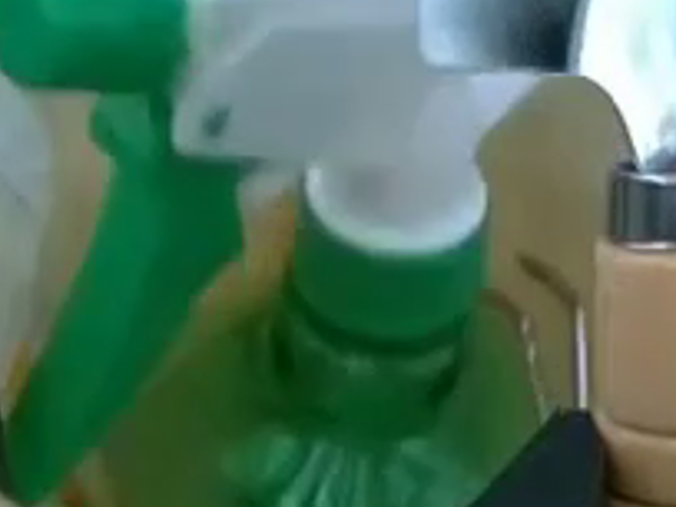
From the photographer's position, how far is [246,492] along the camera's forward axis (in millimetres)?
186

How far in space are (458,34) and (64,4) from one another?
0.037m

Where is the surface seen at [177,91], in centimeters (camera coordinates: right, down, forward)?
(-1.6, -1.7, 11.6)

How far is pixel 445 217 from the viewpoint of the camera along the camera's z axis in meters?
0.157

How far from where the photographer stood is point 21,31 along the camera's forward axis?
0.106 meters

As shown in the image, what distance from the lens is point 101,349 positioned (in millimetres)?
129

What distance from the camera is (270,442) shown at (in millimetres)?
184

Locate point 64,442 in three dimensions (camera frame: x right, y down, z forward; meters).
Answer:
(-0.031, 0.022, 0.134)

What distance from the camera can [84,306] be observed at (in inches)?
5.06

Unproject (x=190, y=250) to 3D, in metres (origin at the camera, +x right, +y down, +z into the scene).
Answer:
(-0.016, 0.000, 0.127)

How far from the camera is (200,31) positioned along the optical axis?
4.50 inches

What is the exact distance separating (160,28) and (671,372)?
0.196 feet

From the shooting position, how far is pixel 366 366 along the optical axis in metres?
0.170

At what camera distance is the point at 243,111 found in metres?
0.122
